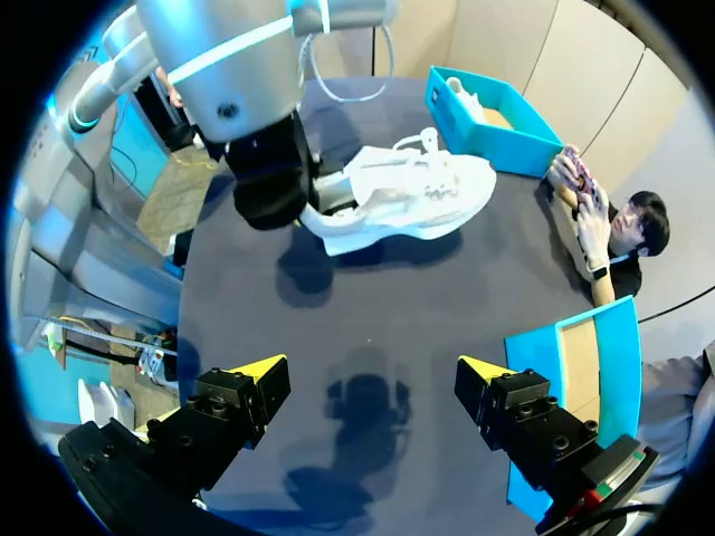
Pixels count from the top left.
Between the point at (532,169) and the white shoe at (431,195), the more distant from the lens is the point at (532,169).
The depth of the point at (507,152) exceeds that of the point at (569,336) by 84 millimeters.
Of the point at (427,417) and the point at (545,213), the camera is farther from the point at (545,213).
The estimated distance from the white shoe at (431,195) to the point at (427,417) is 336 millimeters.
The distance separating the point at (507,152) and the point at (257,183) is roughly 548 millimeters.
